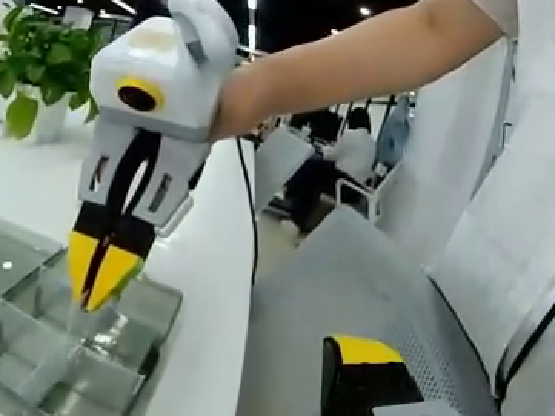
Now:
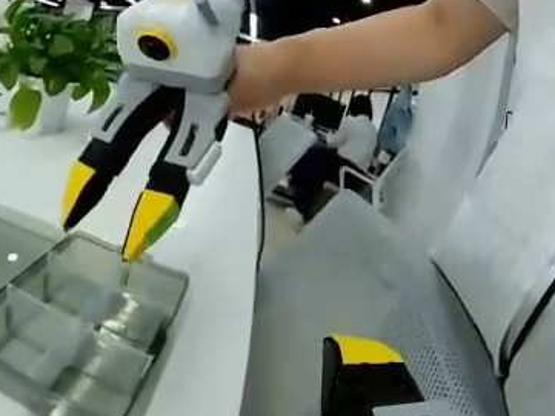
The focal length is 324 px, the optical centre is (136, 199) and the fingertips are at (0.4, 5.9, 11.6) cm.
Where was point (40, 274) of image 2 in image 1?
[32, 288]
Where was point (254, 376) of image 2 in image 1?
[248, 391]
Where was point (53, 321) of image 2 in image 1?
[43, 337]
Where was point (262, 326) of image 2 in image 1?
[257, 341]
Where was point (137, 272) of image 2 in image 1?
[130, 288]
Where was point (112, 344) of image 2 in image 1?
[104, 362]
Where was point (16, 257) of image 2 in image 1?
[10, 265]
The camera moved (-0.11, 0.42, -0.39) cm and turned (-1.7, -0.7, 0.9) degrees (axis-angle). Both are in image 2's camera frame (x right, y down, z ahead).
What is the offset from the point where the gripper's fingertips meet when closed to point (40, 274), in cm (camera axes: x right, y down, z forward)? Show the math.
In image 1: (32, 288)
Lens distortion: small
With the camera's turn undone = (32, 288) rotated by (1.7, 0.7, -0.9) degrees = (38, 279)
Disparity in y = 279 - 274 = 5 px, too small to triangulate
Estimated depth ~ 25.5 cm
Right of the camera ~ -7.9 cm
Down from the camera ~ 6.1 cm
From the fingertips = (right, down, depth) - fingertips = (-7.9, 6.1, 25.5) - (0.4, 5.9, 11.6) = (-8.3, 0.2, 13.9) cm
Between the fingers? no
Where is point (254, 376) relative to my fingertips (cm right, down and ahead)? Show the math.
In image 1: (248, 391)
Lens distortion: too large to triangulate
Estimated depth ~ 25.4 cm
Right of the camera ~ 11.0 cm
Down from the camera ~ 16.5 cm
From the fingertips = (right, down, depth) - fingertips = (11.0, 16.5, 25.4) - (0.4, 5.9, 11.6) = (10.6, 10.6, 13.8) cm
Between the fingers? no
